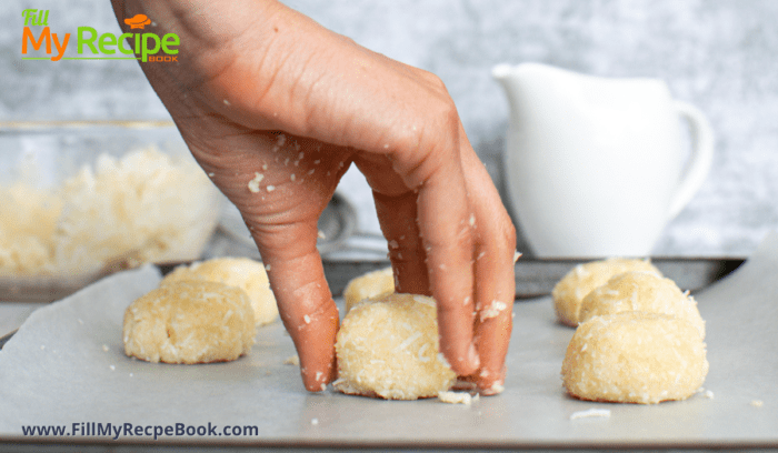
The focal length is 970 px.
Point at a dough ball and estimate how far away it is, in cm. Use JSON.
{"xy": [635, 359], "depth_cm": 32.9}
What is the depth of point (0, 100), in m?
0.557
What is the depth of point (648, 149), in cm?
50.1
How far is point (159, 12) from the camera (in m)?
0.291
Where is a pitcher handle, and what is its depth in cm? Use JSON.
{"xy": [696, 157], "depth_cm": 52.5}
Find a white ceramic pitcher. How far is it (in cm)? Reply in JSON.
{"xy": [597, 159], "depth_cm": 49.9}
